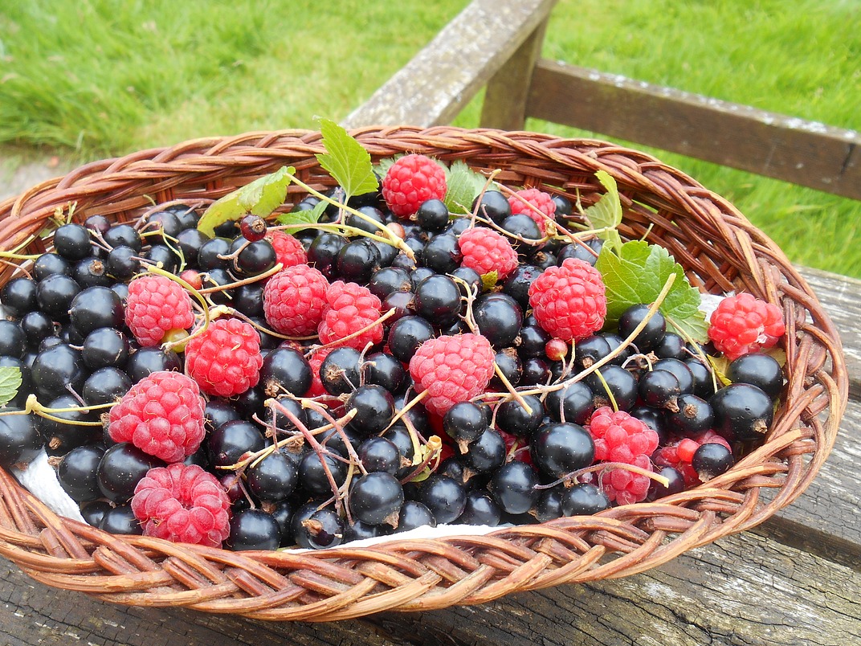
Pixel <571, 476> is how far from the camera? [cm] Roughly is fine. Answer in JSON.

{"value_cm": 25}

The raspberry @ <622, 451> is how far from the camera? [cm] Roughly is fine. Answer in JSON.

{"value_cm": 25}

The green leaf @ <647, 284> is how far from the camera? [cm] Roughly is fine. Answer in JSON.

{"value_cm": 28}

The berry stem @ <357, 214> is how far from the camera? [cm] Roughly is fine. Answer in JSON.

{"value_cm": 30}

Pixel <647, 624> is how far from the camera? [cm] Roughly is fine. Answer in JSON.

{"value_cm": 26}

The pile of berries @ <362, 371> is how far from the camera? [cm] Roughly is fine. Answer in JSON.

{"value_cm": 26}

